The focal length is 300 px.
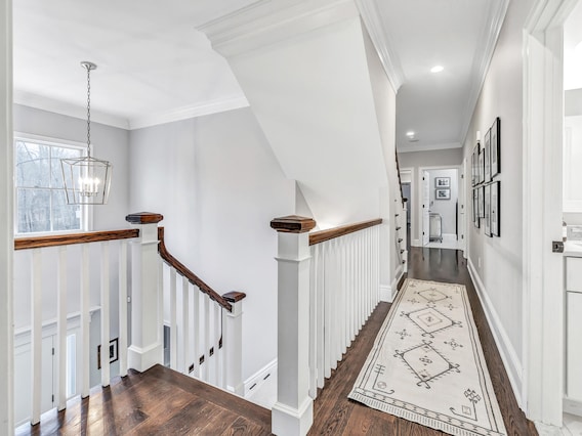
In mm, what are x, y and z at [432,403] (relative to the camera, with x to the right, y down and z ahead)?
(749, 983, 1616)

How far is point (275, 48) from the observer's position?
2423mm

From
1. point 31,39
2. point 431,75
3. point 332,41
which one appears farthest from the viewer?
point 431,75

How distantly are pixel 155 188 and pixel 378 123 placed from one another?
3.69 metres

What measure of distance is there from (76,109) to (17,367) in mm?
3456

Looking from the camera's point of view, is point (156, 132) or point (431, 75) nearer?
point (431, 75)

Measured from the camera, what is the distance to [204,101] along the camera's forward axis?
13.8 ft

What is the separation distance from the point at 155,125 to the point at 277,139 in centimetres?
263

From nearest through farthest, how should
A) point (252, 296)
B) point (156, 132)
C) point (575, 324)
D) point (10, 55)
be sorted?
1. point (10, 55)
2. point (575, 324)
3. point (252, 296)
4. point (156, 132)

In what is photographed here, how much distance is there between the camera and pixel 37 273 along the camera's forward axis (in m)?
1.38

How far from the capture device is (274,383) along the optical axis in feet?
10.6

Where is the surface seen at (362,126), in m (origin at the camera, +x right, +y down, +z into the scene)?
(0.65, -0.84, 2.80)

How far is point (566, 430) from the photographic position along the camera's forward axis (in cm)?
144

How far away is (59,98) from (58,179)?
1.10 meters

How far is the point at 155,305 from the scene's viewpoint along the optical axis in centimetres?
189

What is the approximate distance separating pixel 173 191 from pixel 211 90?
1722mm

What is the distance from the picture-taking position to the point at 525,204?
61.0 inches

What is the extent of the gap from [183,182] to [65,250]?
327cm

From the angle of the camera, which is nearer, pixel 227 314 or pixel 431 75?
pixel 227 314

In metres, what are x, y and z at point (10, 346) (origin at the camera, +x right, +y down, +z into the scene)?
(-0.36, 0.17, 0.39)

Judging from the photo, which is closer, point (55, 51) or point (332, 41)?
point (332, 41)

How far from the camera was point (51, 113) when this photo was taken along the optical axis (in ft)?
13.6

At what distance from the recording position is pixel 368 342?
2321mm
